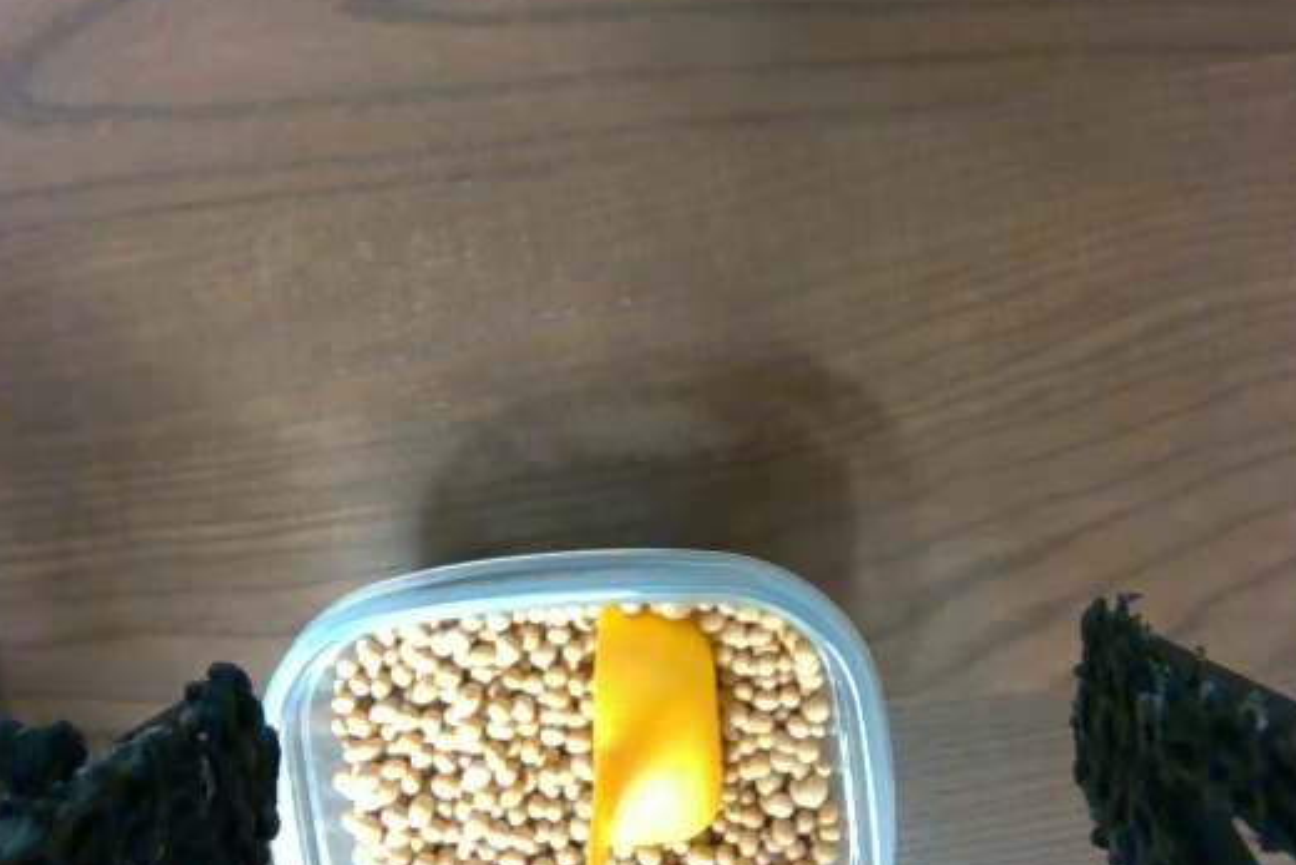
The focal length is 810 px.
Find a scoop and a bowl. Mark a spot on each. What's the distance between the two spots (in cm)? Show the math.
Scoop: pixel (659, 734), depth ≈ 20.6 cm
Bowl: pixel (619, 577), depth ≈ 20.7 cm
Difference across the image ≈ 4.1 cm
Depth difference = 20.7 - 20.6 = 0.1 cm
Total distance = √(difference across the image² + depth difference²) = √(4.1² + 0.1²) = 4.1 cm
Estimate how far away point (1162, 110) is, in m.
0.255
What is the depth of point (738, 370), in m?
0.270
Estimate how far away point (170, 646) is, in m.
0.290
